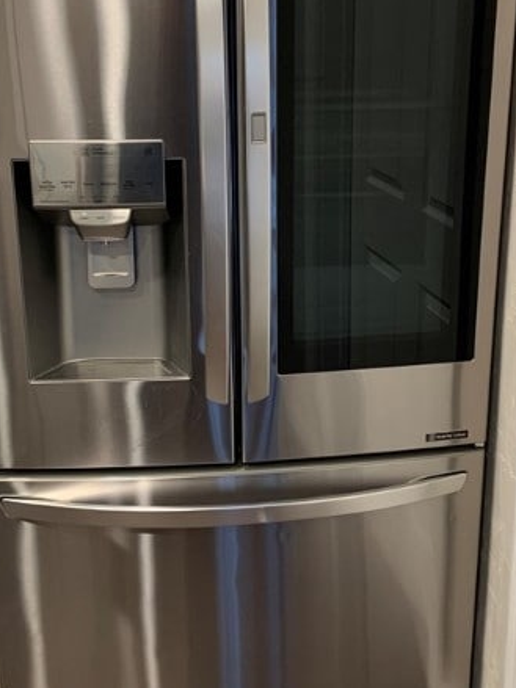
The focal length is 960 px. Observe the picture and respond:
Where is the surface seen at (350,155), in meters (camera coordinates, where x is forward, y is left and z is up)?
(1.53, -0.15, 0.30)

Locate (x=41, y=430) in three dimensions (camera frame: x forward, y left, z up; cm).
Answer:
(165, 37, -15)

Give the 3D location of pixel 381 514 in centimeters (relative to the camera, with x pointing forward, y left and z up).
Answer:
(175, -22, -30)

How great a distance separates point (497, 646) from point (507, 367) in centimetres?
54

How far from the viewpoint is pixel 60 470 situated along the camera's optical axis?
1.69m

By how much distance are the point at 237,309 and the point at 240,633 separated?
24.6 inches

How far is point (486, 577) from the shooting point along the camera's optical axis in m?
1.86

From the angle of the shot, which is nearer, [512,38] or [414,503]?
[512,38]

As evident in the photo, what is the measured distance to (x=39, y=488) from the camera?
1.68 meters

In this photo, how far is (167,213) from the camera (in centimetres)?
156

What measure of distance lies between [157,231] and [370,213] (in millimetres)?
358

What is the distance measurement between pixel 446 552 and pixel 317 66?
3.02 feet

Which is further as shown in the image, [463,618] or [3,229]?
[463,618]

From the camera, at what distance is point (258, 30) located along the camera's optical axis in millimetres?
1409

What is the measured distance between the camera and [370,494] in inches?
66.9

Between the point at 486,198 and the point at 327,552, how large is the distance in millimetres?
691

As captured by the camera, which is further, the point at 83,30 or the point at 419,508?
the point at 419,508

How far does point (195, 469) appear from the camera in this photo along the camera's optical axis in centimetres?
170

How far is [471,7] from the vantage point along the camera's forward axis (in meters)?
1.48

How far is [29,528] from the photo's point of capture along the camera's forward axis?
5.61 ft

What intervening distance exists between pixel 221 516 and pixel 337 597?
0.96 ft
